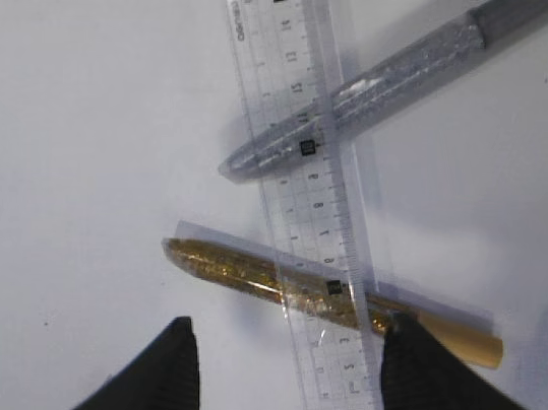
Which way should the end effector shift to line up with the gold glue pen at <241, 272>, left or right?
left
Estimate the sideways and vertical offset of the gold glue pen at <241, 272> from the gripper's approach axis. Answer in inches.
0.6 to the left, 0.8 down
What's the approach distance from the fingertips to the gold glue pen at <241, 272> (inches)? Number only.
2.5
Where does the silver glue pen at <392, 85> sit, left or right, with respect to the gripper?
right
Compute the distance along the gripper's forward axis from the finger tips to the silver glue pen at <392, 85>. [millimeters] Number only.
72
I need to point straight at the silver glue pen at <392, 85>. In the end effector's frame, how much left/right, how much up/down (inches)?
1.4 to the right, 1.8 up
